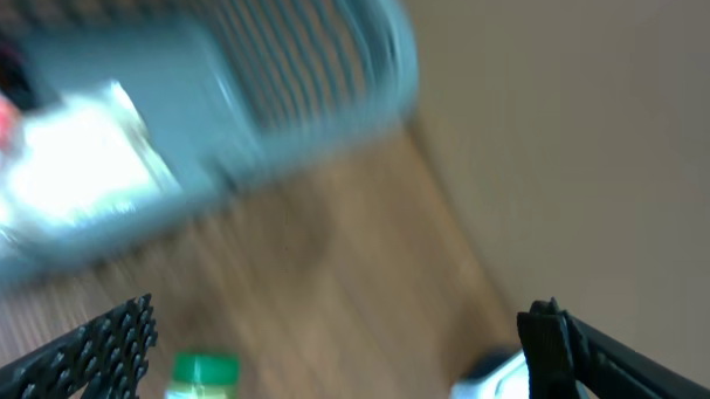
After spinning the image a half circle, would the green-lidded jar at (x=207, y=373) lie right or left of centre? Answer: right
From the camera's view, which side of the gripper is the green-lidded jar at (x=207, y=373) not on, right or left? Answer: right
